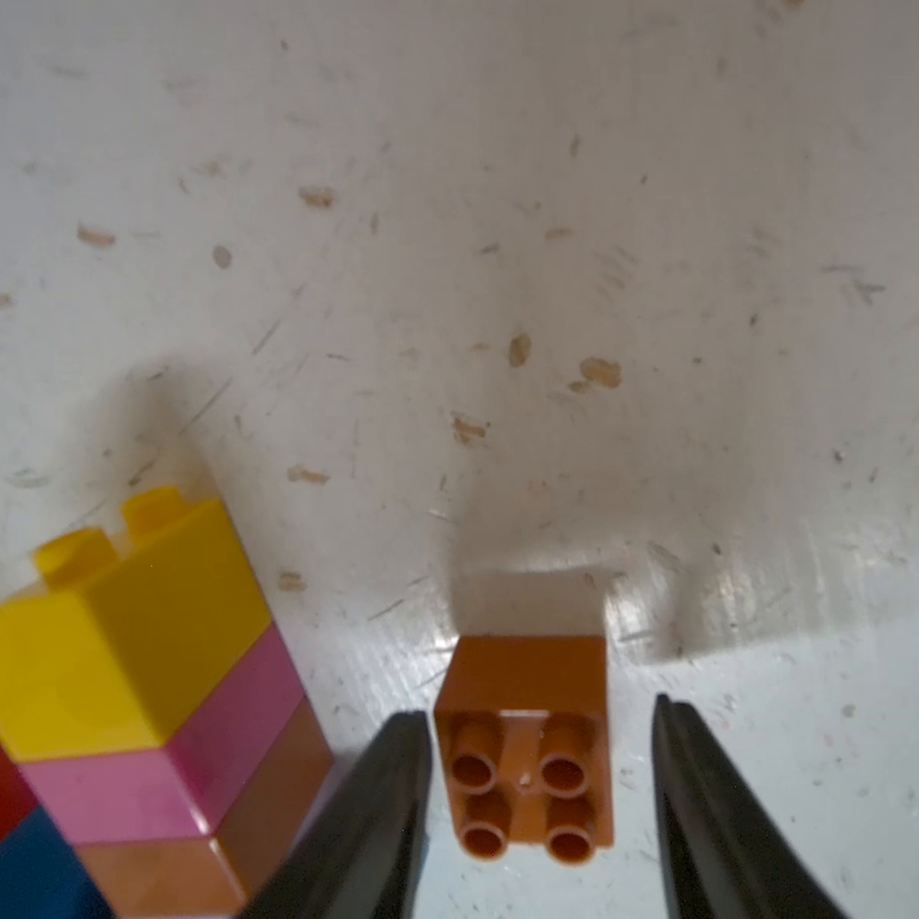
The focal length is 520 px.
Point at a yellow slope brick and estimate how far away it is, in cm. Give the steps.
Pixel: (115, 645)
Edge pixels: (63, 536), (170, 736)
Span in the image = √((170 − 63)² + (736 − 536)²) = 227 px
Physical span ≈ 3.5 cm
Distance = focal length × physical span / span in the image = 520 × 3.5 / 227 = 8.0 cm
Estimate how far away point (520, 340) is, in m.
0.091
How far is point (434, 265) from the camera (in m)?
0.089
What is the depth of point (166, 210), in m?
0.089
